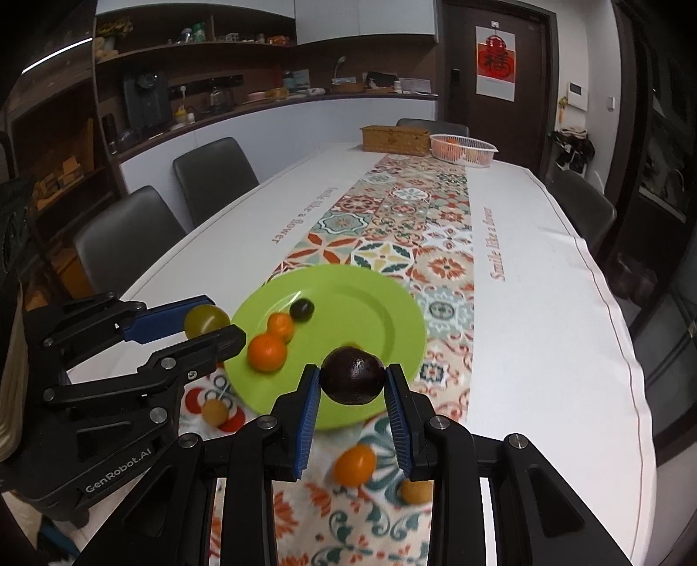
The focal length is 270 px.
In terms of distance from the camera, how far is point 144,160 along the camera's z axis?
2.234ft

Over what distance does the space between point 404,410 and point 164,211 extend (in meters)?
0.989

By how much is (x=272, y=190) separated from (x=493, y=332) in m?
0.644

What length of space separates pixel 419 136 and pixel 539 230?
1.973 feet

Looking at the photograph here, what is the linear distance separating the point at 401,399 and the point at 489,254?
1.297ft

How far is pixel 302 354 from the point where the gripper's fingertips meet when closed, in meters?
0.161

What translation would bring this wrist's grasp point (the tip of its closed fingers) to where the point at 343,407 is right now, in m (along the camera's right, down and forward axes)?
(-0.009, 0.057, 0.092)

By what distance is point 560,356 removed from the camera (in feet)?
0.830

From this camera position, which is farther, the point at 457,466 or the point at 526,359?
the point at 526,359

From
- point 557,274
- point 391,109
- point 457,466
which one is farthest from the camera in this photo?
point 391,109

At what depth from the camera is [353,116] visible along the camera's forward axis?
65.07 inches

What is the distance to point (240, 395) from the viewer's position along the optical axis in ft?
0.743

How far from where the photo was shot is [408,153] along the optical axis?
0.894 meters

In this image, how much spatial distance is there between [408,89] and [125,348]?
7.316 ft

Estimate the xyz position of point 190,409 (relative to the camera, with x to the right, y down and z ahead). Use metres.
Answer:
(-0.174, 0.118, 0.233)

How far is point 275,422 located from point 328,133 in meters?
2.177

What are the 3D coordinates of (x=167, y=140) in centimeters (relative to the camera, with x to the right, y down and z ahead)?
(-74.8, -64.3, 74.6)

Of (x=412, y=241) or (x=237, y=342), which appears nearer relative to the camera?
(x=237, y=342)

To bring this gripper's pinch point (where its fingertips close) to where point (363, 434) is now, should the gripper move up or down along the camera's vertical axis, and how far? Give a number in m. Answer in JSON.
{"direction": "down", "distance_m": 0.083}

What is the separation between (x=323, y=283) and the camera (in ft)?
1.132

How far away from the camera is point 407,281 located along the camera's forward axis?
363 mm

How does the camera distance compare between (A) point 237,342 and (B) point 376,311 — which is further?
(B) point 376,311

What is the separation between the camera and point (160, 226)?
72.2 centimetres

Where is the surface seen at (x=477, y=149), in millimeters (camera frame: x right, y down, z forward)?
(422, -509, 737)

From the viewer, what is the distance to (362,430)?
220mm

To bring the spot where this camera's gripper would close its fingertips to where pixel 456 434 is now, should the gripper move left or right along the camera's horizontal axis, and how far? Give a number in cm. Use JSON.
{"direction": "right", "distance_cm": 3.0}

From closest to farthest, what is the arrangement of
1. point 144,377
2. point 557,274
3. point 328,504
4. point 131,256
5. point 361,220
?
point 144,377 → point 328,504 → point 557,274 → point 361,220 → point 131,256
